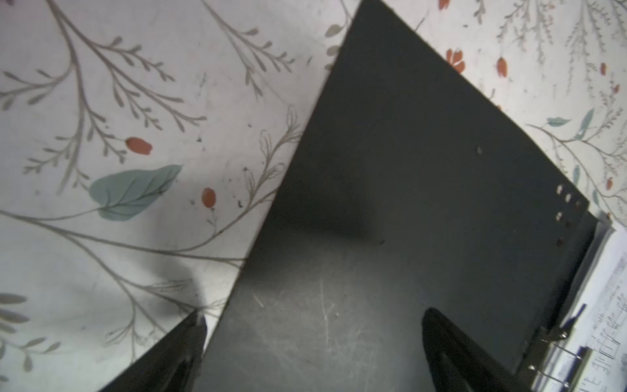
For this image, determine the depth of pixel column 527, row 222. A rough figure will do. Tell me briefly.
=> Depth: 162 mm.
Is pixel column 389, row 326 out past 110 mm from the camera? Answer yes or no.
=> Yes.
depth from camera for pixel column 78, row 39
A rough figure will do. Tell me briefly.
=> Roughly 75 mm.
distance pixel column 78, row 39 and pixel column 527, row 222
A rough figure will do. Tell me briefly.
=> Just about 262 mm.
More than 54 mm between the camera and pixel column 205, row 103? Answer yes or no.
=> Yes.
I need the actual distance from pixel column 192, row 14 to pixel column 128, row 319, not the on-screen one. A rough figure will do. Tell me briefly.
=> It's about 119 mm.
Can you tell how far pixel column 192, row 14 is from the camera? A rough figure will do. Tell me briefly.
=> I'd estimate 83 mm.
